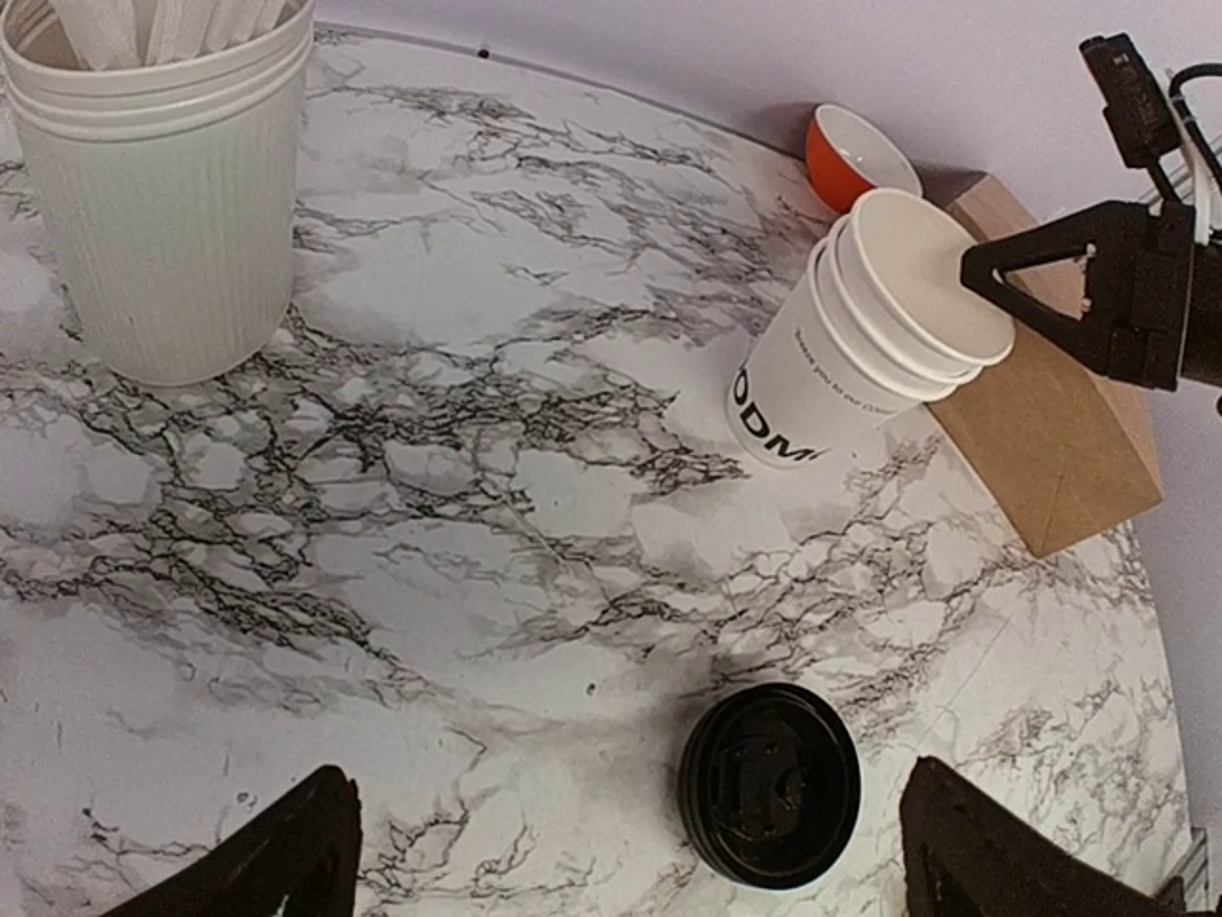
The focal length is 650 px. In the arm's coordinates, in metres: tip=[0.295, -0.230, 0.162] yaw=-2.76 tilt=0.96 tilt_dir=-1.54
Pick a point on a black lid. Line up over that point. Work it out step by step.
Black lid: at (770, 778)
Going straight down, the gripper lands at: (453, 775)
Gap right in the image: about 0.126 m
Gap up in the image: about -0.003 m
Image right, in the arm's axes = (cos(yaw), sin(yaw)) = (cos(-2.76), sin(-2.76)) = (-0.928, -0.372)
Image up, in the arm's axes = (-sin(yaw), cos(yaw)) = (0.372, -0.928)
Move = gap right * image right + gap up * image up = 0.126 * (-0.928, -0.372) + (-0.003) * (0.372, -0.928) = (-0.118, -0.044) m
Goal = tip + move = (0.295, -0.230) + (-0.118, -0.044) = (0.177, -0.274) m
Distance to move = sqrt((-0.118)^2 + (-0.044)^2) = 0.126 m
Lined up before the move (within 0.02 m)? 0.126 >= 0.02, so no
